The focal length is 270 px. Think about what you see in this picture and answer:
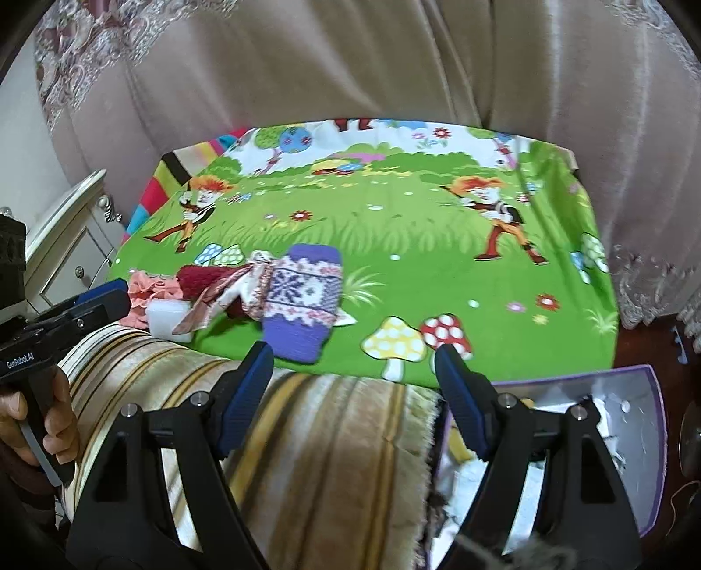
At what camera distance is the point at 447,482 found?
168 millimetres

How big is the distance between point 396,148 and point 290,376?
1.941 feet

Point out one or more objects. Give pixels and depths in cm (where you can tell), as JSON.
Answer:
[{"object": "white block", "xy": [169, 318], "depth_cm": 25.9}, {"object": "pink cloth", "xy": [147, 285], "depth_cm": 29.1}, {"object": "patterned scarf", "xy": [232, 290], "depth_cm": 26.9}, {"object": "open purple-edged box", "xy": [614, 421]}, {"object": "green cartoon sheet", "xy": [394, 246], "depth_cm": 37.5}, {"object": "white nightstand", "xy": [66, 246]}]

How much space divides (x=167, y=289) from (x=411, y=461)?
34.1cm

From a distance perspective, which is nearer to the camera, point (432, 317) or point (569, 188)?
point (432, 317)

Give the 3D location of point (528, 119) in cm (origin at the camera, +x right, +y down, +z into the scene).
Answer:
(43.3, -38.1, 48.6)

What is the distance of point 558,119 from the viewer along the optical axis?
0.429 metres

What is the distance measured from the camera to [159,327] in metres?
0.259

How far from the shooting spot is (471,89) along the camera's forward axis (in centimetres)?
49.9

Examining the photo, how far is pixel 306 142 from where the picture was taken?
0.680 m

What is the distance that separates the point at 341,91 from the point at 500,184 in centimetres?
43.7

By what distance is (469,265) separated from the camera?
0.336 m

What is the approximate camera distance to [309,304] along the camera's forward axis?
10.80 inches

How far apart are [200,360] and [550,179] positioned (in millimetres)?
603

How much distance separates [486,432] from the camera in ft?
0.205

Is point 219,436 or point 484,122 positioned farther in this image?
point 484,122

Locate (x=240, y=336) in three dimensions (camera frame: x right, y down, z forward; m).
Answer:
(-0.135, 0.075, 0.297)

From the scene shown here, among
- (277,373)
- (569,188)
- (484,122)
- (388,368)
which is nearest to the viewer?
(277,373)
